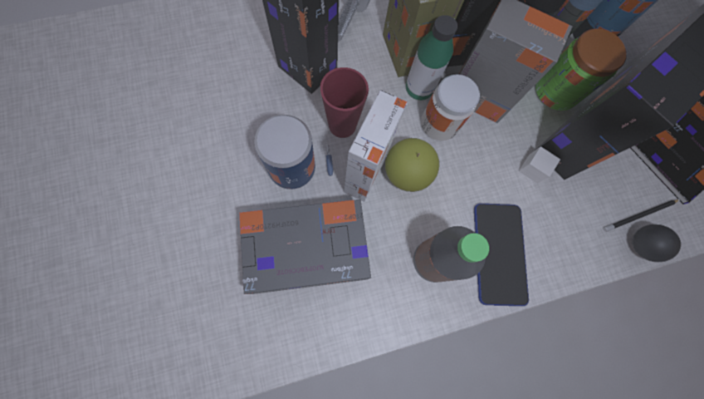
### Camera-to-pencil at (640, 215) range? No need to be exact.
59 cm

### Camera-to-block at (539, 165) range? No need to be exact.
57 cm

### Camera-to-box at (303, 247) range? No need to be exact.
50 cm

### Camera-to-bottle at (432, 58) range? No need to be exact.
52 cm

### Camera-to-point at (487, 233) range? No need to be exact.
57 cm

